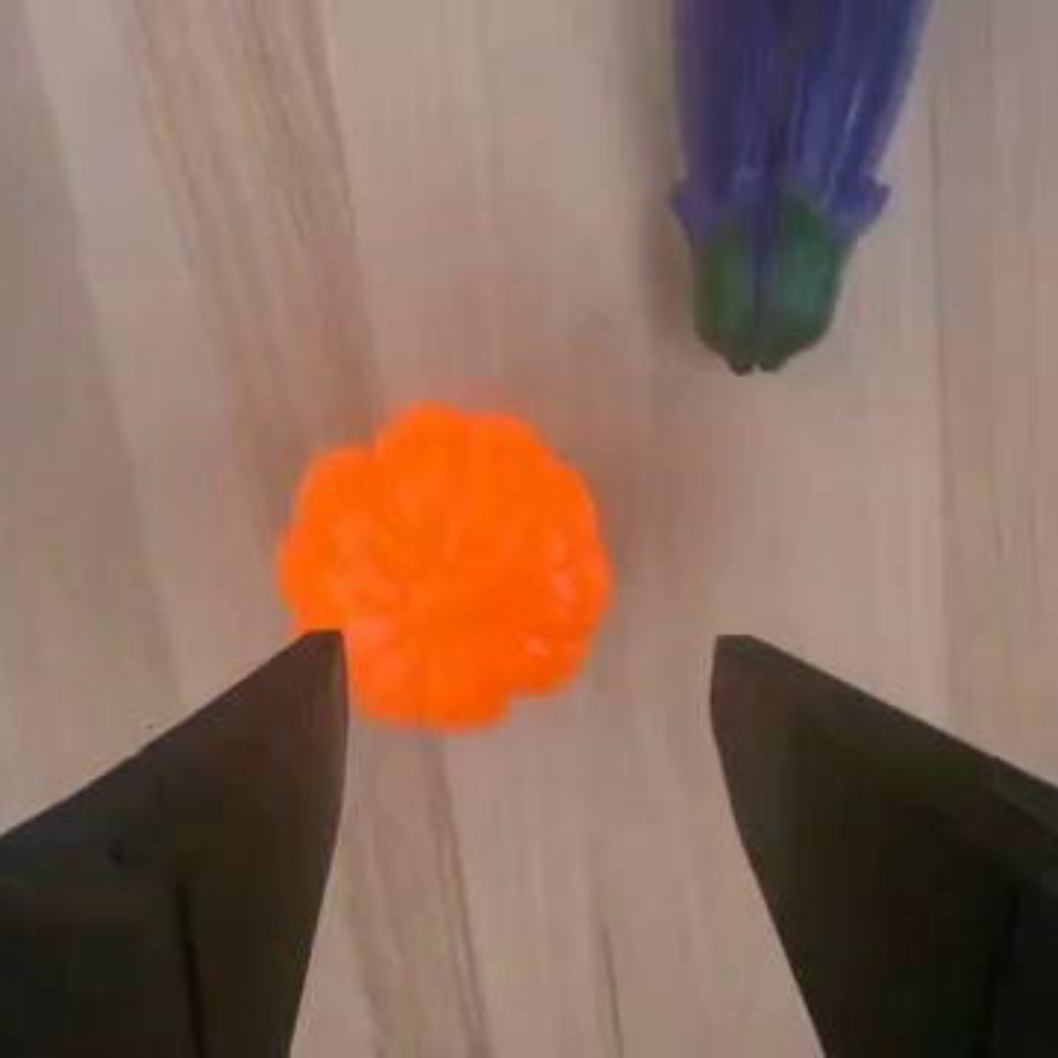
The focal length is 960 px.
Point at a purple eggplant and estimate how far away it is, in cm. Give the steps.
Location: (794, 148)
Endpoints: (677, 185), (889, 188)
Size in pixels = √((889 - 677)² + (188 - 185)²) = 212 px
Physical size ≈ 2.9 cm
Depth = focal length × physical size / size in pixels = 960 × 2.9 / 212 = 13.1 cm
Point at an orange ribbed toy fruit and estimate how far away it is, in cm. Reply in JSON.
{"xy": [445, 559], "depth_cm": 13.4}
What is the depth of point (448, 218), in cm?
15.7
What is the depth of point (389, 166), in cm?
15.6
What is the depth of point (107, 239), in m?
0.160
